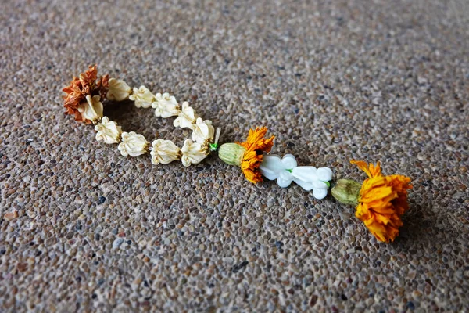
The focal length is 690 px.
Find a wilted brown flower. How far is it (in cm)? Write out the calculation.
Pixel: (84, 91)
Edges: (66, 113), (97, 66)
Size in the image = sqrt((97 - 66)**2 + (113 - 66)**2) = 56 px
Actual size ~ 3.1 cm
Distance = focal length * actual size / size in the image = 690 * 3.1 / 56 = 38.2 cm
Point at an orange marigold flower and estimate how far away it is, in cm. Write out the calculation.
Pixel: (382, 201)
Edges: (377, 162), (388, 242)
Size in the image = sqrt((388 - 377)**2 + (242 - 162)**2) = 81 px
Actual size ~ 3.8 cm
Distance = focal length * actual size / size in the image = 690 * 3.8 / 81 = 32.4 cm
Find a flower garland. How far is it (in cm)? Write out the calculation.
Pixel: (245, 154)
Edges: (65, 93), (405, 210)
Size in the image = sqrt((405 - 65)**2 + (210 - 93)**2) = 360 px
Actual size ~ 18.4 cm
Distance = focal length * actual size / size in the image = 690 * 18.4 / 360 = 35.3 cm
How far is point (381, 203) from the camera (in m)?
0.32
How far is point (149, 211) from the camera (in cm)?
34.3
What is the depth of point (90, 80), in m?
0.38
